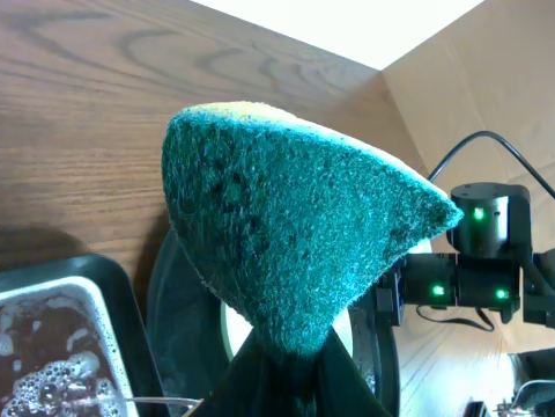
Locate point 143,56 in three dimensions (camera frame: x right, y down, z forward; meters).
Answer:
(-0.145, -0.166, 0.413)

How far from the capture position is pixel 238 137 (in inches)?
2.88

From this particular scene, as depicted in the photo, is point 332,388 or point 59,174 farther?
point 59,174

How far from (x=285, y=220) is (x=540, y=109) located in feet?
3.181

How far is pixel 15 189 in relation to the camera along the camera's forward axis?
271 millimetres

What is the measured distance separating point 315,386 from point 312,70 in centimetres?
71.8

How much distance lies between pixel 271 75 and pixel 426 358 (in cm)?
52.4

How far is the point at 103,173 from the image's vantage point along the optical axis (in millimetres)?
325

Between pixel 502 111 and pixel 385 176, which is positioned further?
pixel 502 111

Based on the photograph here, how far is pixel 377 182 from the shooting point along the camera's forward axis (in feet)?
0.240

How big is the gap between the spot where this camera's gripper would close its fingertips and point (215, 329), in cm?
25.7

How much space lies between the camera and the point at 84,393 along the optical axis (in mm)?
241

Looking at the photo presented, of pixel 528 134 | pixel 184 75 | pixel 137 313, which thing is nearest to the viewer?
pixel 137 313

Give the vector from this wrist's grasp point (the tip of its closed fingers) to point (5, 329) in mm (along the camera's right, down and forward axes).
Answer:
(-164, 38, 131)

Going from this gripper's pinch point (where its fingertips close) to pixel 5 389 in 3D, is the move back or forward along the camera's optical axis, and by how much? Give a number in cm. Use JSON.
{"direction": "forward", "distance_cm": 12.1}

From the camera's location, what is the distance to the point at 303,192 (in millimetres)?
72

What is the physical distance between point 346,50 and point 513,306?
682 mm

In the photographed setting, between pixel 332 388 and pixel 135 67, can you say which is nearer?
pixel 332 388

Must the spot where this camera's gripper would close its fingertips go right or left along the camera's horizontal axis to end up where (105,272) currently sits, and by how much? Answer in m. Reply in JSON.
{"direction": "left", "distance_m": 0.119}

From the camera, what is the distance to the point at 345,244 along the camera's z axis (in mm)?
74

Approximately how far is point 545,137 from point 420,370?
607 millimetres

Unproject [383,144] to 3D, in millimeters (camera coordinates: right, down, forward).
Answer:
(238, -144, 836)

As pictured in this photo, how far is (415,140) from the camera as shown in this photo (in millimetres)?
995

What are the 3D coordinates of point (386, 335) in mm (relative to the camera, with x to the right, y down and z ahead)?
(149, 172, 502)

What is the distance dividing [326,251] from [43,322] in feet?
0.780

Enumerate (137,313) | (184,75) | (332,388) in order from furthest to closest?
(184,75), (137,313), (332,388)

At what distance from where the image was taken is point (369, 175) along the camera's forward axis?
0.073m
